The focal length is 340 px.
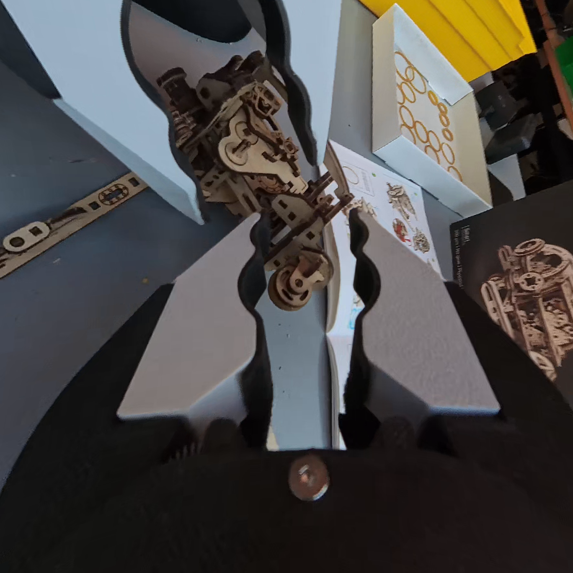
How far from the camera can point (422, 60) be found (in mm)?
369

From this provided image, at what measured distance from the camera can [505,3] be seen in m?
0.402

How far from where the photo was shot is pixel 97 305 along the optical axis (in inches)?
5.93

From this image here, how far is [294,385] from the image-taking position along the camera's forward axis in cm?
20.1

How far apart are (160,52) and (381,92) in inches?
8.15

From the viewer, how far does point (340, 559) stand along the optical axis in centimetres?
4.7

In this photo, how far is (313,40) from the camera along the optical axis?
0.096 meters

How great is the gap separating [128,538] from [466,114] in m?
0.511

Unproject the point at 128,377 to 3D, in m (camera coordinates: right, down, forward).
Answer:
(-0.031, 0.017, 0.075)

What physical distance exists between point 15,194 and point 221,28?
16.0 centimetres

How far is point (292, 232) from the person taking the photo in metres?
0.148

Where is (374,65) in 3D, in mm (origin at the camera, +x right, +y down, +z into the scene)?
(94, -234, 317)

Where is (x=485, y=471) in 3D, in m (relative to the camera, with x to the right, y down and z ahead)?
(0.030, 0.027, 0.053)

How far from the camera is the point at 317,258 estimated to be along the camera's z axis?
154mm

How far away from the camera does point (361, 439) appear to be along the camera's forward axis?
0.206 m

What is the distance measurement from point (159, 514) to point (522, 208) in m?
0.349
